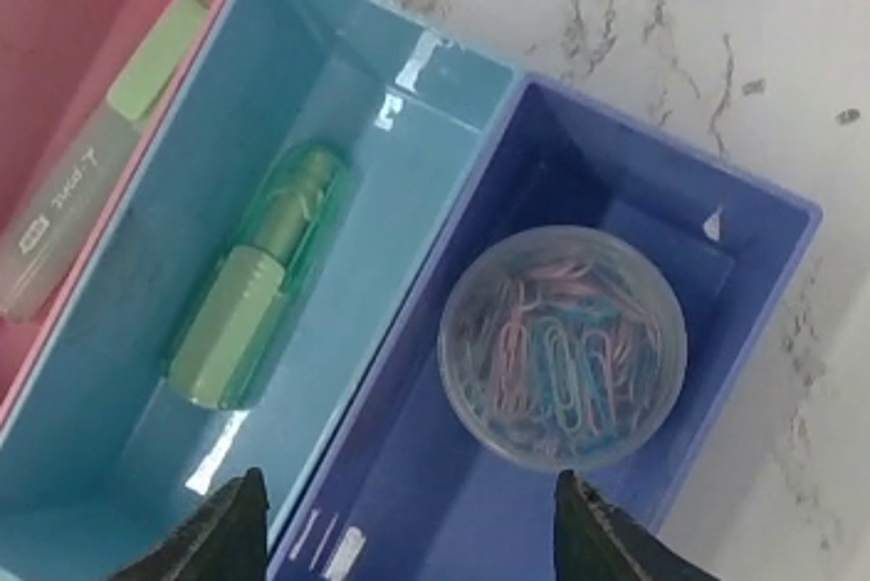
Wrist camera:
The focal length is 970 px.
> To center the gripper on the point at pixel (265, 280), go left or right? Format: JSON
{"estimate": "left"}
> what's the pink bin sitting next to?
The pink bin is next to the light blue bin.
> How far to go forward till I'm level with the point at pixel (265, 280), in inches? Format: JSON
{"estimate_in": 4.9}
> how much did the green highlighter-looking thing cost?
Can't tell from a photo.
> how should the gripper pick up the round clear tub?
Gently by its sides, kept upright.
